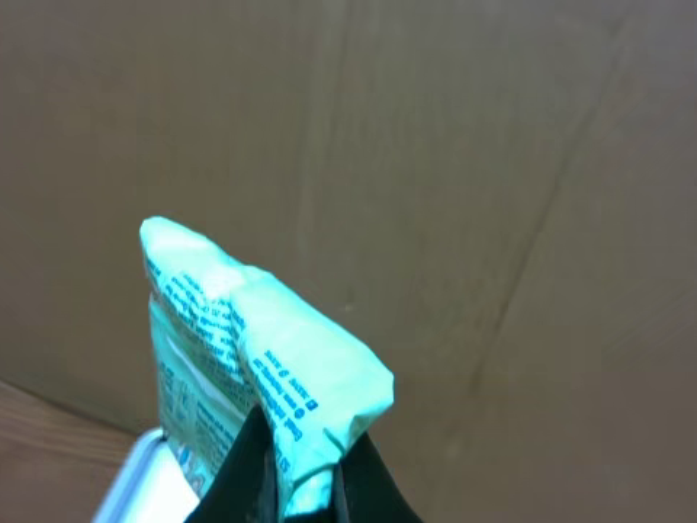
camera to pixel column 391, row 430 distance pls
14.8 in
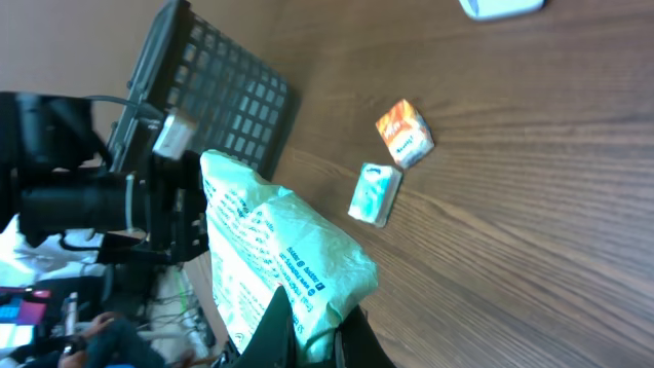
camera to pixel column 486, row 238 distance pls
12.9 in
